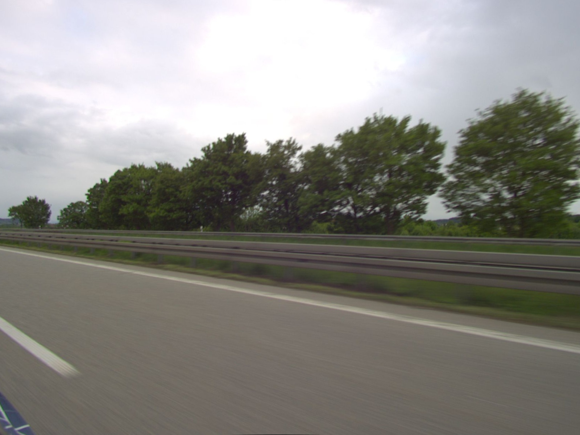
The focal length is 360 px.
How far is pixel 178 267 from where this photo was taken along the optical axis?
1145 cm

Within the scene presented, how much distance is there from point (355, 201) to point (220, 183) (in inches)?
645

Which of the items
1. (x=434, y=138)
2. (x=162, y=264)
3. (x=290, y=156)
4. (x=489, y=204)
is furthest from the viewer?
(x=290, y=156)

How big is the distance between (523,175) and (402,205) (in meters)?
9.08

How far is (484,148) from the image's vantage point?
23.3 m

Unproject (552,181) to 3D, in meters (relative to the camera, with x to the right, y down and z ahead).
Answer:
(16.87, -2.25, 23.76)

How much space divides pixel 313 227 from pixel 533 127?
22070mm

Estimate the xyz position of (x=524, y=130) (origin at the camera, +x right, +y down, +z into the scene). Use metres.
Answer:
(14.08, -5.07, 22.18)

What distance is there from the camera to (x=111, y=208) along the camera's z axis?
58.9 m

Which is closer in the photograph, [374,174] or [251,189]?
[374,174]

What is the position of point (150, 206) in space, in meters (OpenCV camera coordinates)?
(-21.81, -1.73, 55.80)

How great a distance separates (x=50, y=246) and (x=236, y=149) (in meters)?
22.8

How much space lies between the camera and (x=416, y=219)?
3097cm

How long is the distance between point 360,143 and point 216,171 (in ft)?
55.9

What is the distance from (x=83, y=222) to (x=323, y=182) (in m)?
67.3

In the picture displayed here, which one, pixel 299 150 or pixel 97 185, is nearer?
pixel 299 150

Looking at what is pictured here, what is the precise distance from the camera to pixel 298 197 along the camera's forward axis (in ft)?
117

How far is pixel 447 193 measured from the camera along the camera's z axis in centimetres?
2657

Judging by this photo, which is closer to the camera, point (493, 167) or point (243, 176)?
point (493, 167)

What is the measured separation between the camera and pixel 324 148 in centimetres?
3011

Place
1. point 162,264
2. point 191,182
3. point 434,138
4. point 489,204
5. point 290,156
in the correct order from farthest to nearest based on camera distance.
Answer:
point 191,182
point 290,156
point 434,138
point 489,204
point 162,264

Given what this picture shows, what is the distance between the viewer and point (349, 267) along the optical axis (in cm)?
745

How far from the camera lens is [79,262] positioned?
1349 cm
